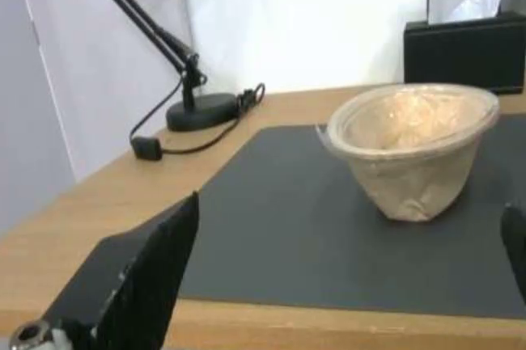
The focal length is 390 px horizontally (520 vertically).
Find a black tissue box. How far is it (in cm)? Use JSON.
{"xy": [481, 52], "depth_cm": 64.4}
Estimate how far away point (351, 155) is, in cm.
31.1
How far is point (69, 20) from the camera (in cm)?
92.8
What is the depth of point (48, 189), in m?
0.99
